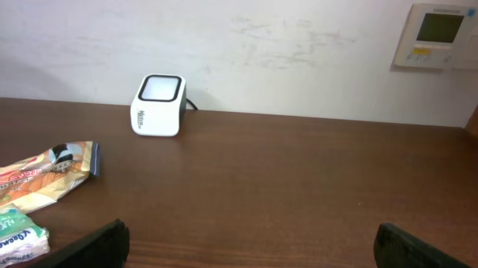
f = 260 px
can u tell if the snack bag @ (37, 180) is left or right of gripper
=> left
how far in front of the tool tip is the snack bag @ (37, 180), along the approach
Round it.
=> 20 cm
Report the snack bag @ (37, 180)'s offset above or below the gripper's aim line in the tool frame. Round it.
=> down by 11 cm
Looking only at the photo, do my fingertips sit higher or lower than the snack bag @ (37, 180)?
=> lower
